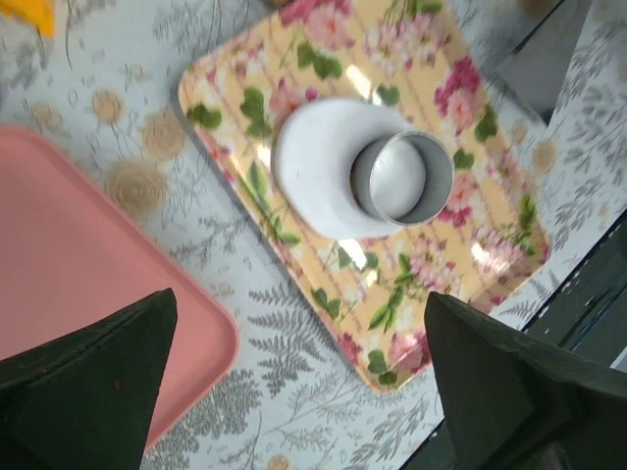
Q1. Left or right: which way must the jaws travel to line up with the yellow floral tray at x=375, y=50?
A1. right

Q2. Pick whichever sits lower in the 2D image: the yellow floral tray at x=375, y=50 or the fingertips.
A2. the fingertips

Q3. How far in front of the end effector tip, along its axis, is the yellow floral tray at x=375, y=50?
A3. 24.6 cm

